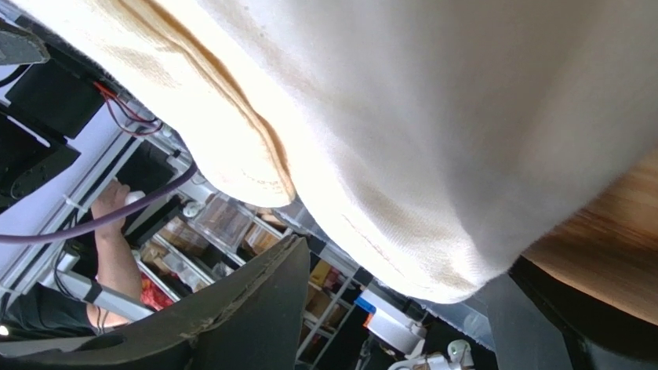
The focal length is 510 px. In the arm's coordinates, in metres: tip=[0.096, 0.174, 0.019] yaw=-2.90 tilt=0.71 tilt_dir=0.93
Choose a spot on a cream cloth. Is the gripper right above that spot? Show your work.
Cream cloth: at (433, 64)
Where the gripper would land: (395, 249)
Gap right in the picture ≈ -0.001 m
Gap up in the picture ≈ 0.090 m
Picture right, in the arm's axes = (cos(yaw), sin(yaw)) = (cos(-2.90), sin(-2.90)) = (-0.971, -0.239)
Picture up, in the arm's axes = (-sin(yaw), cos(yaw)) = (0.239, -0.971)
Move = gap right * picture right + gap up * picture up = -0.001 * (-0.971, -0.239) + 0.090 * (0.239, -0.971) = (0.022, -0.087) m
New position = tip + move = (0.096, 0.174) + (0.022, -0.087) = (0.118, 0.087) m
Distance to move = sqrt(0.022^2 + (-0.087)^2) = 0.090 m
Lined up (within 0.02 m)? 0.090 >= 0.02, so no
